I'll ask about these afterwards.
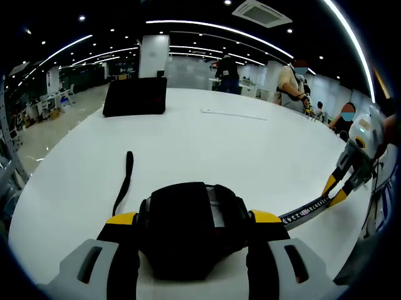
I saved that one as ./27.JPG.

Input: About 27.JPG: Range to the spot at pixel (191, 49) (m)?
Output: 4.460 m or so.
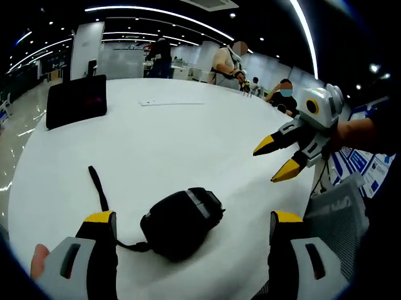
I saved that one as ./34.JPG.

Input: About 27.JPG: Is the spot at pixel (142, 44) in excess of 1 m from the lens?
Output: Yes
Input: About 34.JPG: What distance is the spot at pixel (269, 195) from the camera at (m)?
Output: Somewhere near 0.257 m.
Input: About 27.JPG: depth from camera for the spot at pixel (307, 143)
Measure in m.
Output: 0.409 m from the camera.
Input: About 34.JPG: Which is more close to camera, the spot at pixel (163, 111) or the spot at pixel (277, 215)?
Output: The spot at pixel (277, 215) is closest.
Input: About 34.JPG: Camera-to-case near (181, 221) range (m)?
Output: It's about 0.095 m away.
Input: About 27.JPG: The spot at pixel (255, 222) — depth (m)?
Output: Looks like 0.076 m.
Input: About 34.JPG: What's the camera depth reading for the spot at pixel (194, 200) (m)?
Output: About 0.107 m.
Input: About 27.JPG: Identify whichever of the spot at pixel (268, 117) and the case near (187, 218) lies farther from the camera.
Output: Looks like the spot at pixel (268, 117).
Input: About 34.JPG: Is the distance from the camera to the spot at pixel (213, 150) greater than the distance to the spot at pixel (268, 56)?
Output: No
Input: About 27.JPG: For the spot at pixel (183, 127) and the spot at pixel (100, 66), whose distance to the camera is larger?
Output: The spot at pixel (100, 66), by depth.
